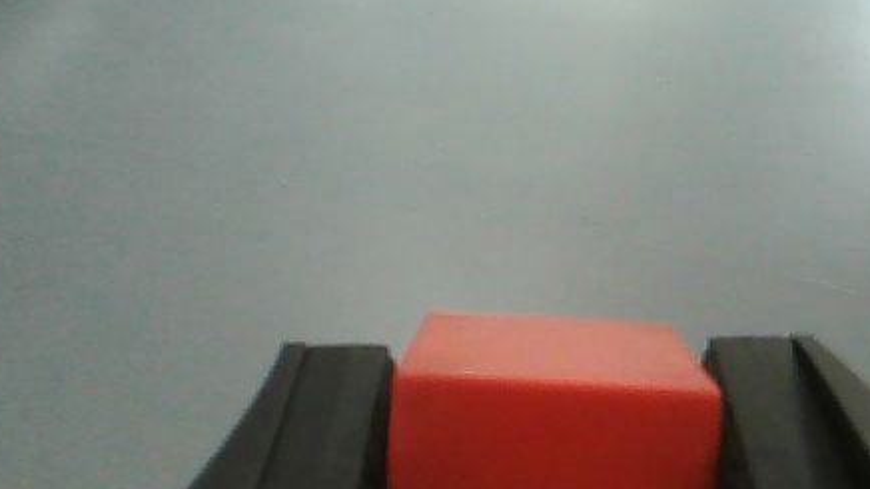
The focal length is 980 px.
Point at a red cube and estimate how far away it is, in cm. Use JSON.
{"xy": [555, 440], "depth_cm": 9.9}
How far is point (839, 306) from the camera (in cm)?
144.6
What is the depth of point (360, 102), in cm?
185.1
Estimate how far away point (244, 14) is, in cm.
209.0
